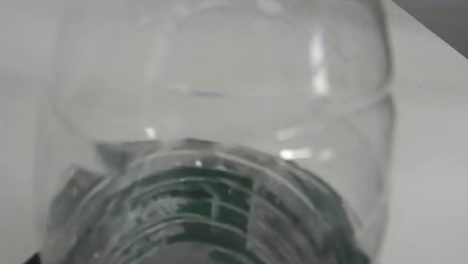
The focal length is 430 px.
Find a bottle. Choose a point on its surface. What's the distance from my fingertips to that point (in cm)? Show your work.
Where the fingertips would meet: at (196, 244), depth ≈ 12.0 cm
Bottle: at (216, 117), depth ≈ 32.3 cm
Forward = object depth - fingertip depth = 32.3 - 12.0 = 20.3 cm
Right of the fingertips ≈ 2.0 cm
Down from the fingertips ≈ -3.4 cm
Distance = sqrt(forward^2 + right^2 + down^2) = sqrt(20.3^2 + 2.0^2 + (-3.4)^2) = 20.7 cm
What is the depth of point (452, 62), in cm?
43.7
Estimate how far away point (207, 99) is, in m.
0.347
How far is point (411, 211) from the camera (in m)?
0.237
